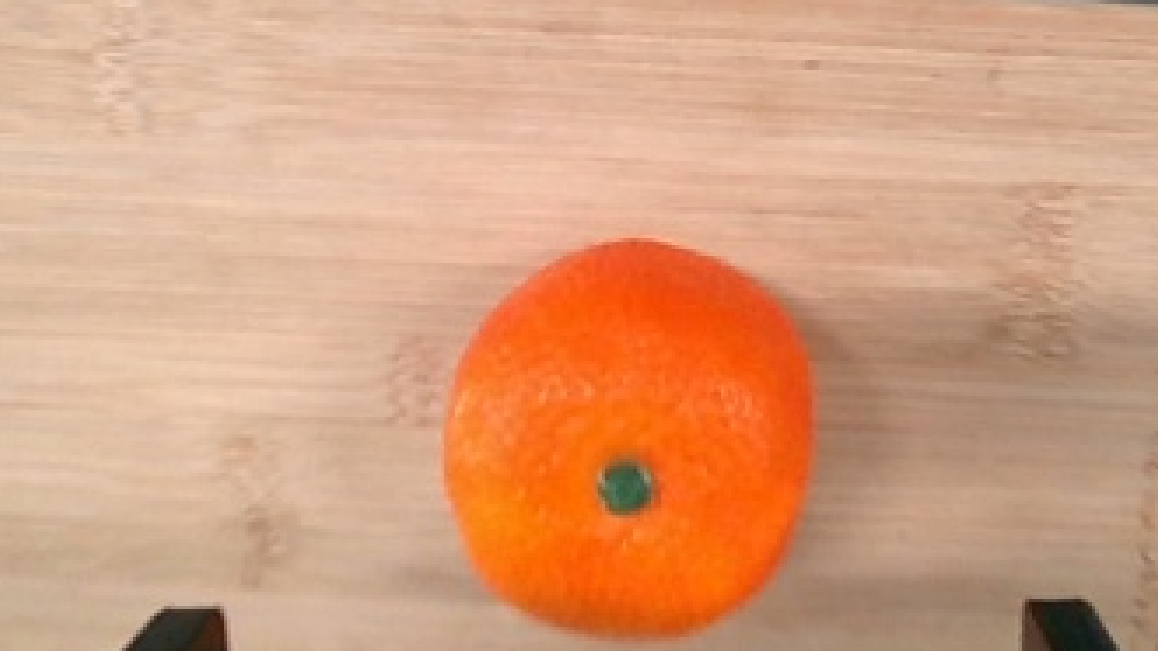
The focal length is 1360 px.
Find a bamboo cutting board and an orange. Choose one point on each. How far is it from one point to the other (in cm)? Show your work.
Bamboo cutting board: at (96, 260), depth ~ 27.2 cm
Orange: at (631, 393), depth ~ 22.2 cm
Difference in the image plane ~ 11.2 cm
Depth difference = 27.2 - 22.2 = 5.0 cm
Straight-line distance = sqrt(difference in the image plane**2 + depth difference**2) = sqrt(11.2**2 + 5.0**2) = 12.3 cm
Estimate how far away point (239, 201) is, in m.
0.270
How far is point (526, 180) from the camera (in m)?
0.269
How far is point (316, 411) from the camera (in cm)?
27.7
